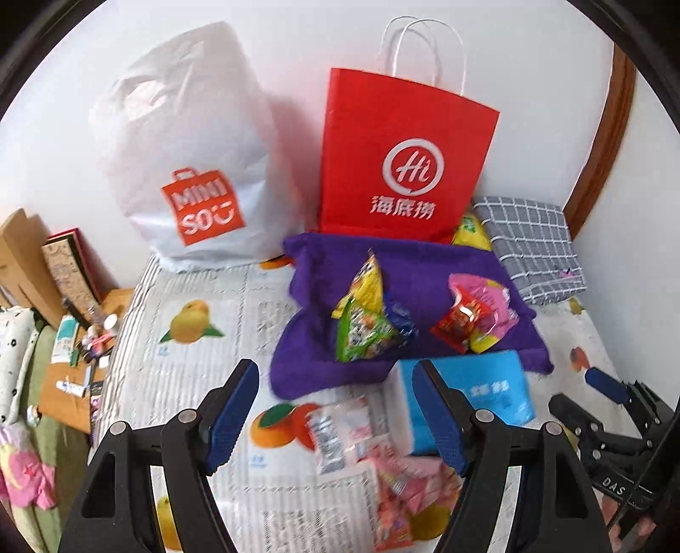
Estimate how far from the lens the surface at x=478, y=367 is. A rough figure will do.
9 inches
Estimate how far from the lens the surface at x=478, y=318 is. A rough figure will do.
11 inches
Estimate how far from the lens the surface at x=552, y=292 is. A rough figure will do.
14 inches
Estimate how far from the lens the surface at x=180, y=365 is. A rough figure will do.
10 inches
